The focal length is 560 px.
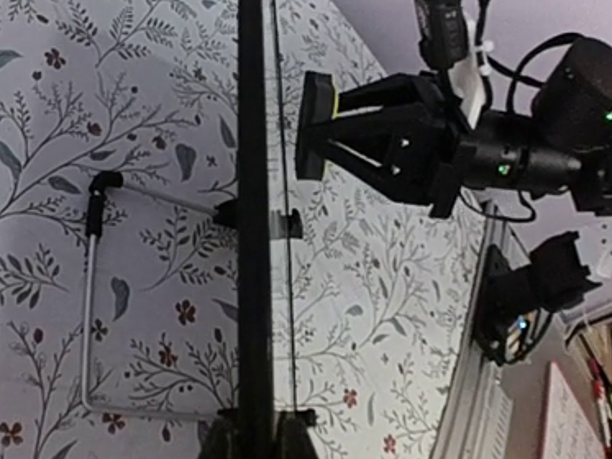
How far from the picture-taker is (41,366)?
274 millimetres

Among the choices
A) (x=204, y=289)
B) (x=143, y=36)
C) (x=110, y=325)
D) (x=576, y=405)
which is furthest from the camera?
(x=576, y=405)

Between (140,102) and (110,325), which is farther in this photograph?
(140,102)

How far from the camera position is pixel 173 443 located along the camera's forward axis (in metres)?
0.317

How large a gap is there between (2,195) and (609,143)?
1.279 ft

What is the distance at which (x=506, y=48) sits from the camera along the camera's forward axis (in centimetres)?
74.2

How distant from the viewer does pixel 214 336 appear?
0.373 metres

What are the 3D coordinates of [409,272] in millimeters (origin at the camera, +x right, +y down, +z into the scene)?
(111, 48, 598)

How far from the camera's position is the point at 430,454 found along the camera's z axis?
0.505 metres

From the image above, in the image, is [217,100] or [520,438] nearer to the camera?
[217,100]

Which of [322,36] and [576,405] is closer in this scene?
[322,36]

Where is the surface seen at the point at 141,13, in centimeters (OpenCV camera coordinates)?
(-14.1, -18.5, 44.2)

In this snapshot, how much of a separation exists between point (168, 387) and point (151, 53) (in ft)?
0.876

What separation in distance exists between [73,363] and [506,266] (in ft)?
2.181

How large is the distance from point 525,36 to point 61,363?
71.5 centimetres

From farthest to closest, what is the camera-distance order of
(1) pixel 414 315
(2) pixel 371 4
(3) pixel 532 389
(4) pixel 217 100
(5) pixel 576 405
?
(5) pixel 576 405 > (2) pixel 371 4 > (3) pixel 532 389 > (1) pixel 414 315 > (4) pixel 217 100

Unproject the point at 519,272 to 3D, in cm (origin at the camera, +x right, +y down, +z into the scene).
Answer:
(27.8, 6.1, 69.7)

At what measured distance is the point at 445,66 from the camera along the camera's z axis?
32.7 centimetres

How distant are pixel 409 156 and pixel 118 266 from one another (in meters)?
0.196

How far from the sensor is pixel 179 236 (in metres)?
0.384

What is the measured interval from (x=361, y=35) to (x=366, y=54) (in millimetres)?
78

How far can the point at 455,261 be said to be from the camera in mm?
696

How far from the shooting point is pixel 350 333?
1.590 feet
